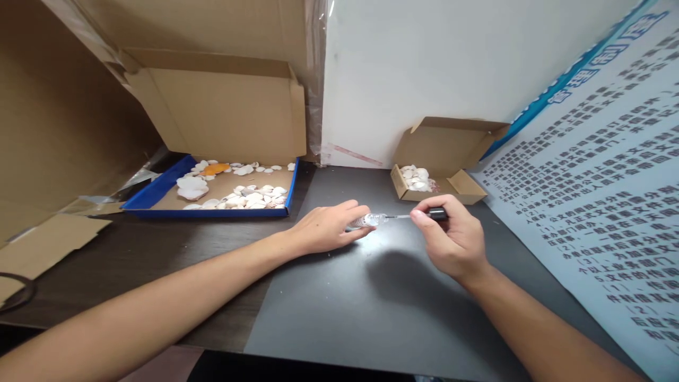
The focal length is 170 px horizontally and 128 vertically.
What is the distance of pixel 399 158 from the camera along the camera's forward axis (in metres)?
0.424

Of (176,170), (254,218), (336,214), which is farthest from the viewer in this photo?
(176,170)

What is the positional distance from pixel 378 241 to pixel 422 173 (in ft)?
0.672

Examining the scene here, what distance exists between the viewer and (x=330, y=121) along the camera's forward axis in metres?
0.365

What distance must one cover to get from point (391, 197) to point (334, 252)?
20.6 cm

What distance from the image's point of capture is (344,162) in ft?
1.479

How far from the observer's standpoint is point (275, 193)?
1.137 feet

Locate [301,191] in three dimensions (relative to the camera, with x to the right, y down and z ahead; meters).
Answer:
(-0.076, 0.006, 0.377)

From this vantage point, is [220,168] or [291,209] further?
[220,168]

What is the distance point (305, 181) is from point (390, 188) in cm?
20.9

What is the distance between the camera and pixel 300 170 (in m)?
0.447

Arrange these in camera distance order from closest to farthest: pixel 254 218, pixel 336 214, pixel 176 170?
1. pixel 336 214
2. pixel 254 218
3. pixel 176 170

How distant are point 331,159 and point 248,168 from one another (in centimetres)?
21.1

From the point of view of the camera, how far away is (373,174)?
450mm

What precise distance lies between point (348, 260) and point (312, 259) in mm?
56

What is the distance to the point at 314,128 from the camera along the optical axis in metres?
0.369

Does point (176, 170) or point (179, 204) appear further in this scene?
point (176, 170)

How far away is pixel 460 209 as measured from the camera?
0.171 meters

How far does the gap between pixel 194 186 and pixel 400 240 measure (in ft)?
1.420

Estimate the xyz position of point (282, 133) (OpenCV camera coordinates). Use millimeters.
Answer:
(-121, -172, 391)

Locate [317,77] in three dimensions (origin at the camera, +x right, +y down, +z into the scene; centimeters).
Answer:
(-3.1, -25.9, 29.1)

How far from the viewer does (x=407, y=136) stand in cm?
37.2

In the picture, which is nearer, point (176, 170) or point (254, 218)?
point (254, 218)
